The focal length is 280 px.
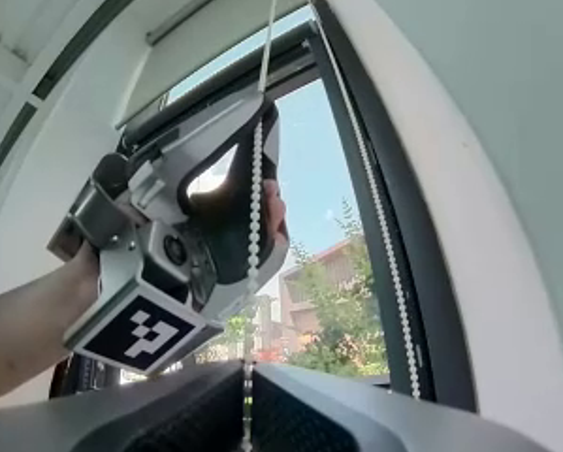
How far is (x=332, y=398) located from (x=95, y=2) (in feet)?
5.521

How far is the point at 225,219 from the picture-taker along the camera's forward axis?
0.191m

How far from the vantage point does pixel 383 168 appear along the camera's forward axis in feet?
1.198

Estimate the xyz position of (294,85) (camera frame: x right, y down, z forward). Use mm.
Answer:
(38, -354, 679)

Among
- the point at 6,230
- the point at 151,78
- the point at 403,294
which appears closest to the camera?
the point at 403,294

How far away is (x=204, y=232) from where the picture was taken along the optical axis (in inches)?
7.50

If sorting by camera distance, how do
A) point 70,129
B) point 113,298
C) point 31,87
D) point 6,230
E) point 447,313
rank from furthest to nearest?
point 31,87, point 70,129, point 6,230, point 447,313, point 113,298

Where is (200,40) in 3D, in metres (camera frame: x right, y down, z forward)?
(-0.260, -0.625, 0.831)

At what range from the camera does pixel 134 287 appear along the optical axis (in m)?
0.120

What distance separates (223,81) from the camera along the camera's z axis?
2.251 feet

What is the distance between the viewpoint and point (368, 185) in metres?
0.399

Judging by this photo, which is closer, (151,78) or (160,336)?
(160,336)

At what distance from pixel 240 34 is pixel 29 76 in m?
1.492

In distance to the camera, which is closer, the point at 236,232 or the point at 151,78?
the point at 236,232

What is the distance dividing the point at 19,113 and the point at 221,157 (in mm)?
2241

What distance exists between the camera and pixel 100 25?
3.751ft

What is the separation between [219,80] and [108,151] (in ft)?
1.393

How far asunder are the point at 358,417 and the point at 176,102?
33.20 inches

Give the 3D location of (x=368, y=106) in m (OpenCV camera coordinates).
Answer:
(0.134, -0.182, 0.412)

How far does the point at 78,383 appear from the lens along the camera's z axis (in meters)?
0.500

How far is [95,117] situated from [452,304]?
1005 millimetres

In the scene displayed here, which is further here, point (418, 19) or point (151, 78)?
point (151, 78)

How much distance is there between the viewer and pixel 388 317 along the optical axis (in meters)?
0.321
